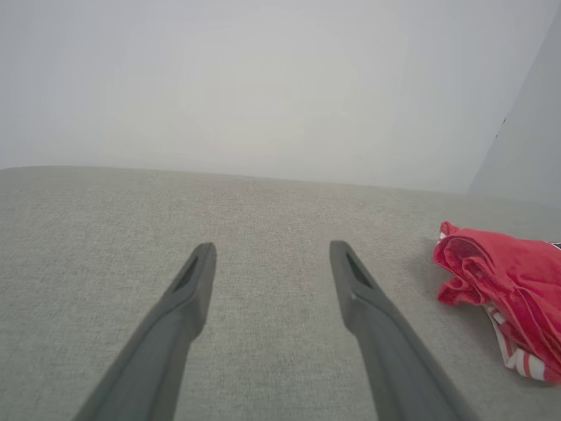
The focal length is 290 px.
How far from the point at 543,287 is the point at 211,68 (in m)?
0.544

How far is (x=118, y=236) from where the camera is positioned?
0.285 m

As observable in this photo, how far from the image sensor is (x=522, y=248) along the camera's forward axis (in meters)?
0.252

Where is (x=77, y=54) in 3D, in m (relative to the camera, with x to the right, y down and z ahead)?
(-0.344, -0.265, 0.462)

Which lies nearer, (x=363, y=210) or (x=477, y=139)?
(x=363, y=210)

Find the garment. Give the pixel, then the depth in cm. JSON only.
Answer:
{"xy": [535, 303], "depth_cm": 20.7}

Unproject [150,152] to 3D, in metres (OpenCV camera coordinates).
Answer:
(-0.259, -0.116, 0.565)

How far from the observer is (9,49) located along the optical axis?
440 mm

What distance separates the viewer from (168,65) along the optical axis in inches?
19.44

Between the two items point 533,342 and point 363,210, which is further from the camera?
point 363,210

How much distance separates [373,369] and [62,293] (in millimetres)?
247

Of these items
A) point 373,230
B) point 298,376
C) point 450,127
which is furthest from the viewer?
point 450,127

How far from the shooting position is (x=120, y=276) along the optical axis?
0.786 ft

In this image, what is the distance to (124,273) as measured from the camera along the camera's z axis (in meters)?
0.242

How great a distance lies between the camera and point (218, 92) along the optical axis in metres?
0.530

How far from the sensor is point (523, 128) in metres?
0.681

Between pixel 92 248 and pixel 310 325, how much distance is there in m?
0.212
